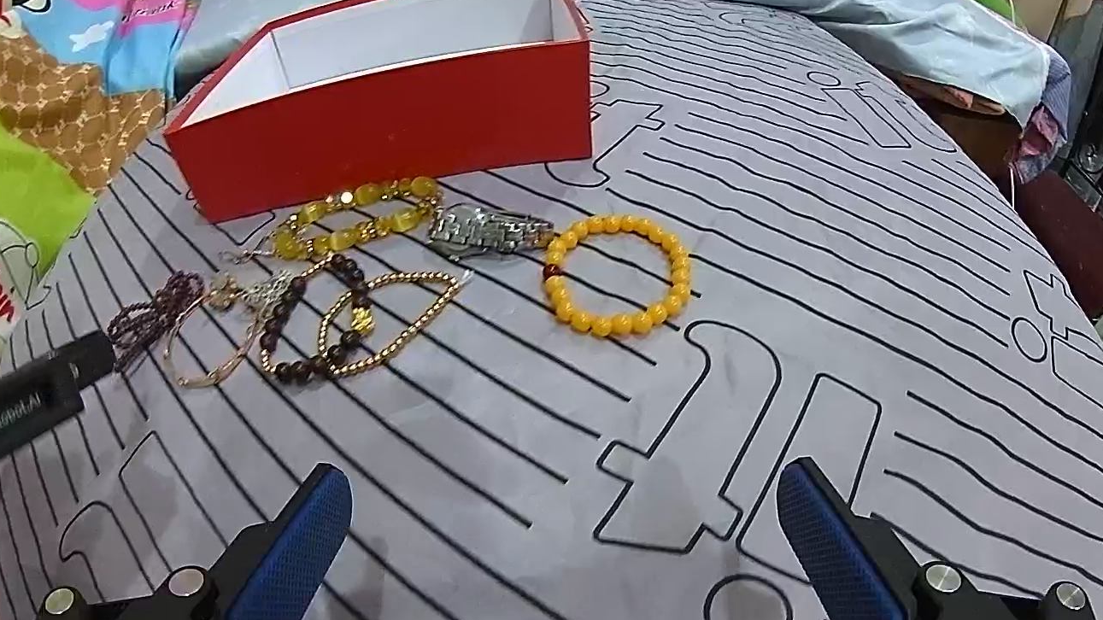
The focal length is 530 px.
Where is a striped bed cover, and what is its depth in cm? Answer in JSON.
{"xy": [734, 432], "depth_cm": 16.6}
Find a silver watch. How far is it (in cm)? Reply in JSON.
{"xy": [490, 233], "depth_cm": 22.4}
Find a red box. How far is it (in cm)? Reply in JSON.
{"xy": [392, 124], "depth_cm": 23.7}
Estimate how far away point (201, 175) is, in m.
0.234
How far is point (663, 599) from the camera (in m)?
0.133
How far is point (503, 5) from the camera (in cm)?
35.2
